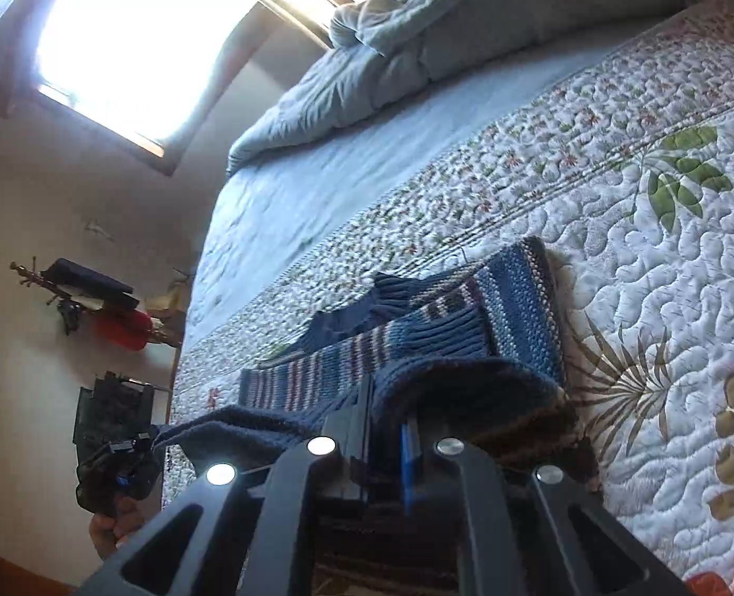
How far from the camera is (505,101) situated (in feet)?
1.100

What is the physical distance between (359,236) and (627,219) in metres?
0.354

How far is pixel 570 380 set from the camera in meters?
0.189

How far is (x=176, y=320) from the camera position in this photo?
2200 mm

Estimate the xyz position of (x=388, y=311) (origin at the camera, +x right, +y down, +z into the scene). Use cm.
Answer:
(2.3, 1.4, 34.6)

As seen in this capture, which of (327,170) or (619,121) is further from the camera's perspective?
(327,170)

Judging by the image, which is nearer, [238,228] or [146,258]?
[238,228]

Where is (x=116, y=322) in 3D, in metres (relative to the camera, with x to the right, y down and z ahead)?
(-1.802, 0.155, 1.788)

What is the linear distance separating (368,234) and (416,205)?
86 mm

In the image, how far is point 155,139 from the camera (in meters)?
1.653

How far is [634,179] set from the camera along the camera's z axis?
0.186m

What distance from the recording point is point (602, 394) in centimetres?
16.7

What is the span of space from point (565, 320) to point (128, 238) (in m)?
3.048

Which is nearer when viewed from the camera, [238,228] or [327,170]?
[327,170]

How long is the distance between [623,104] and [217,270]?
43.30 inches

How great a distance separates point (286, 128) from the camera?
0.829 meters

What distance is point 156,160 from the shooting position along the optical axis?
5.697ft
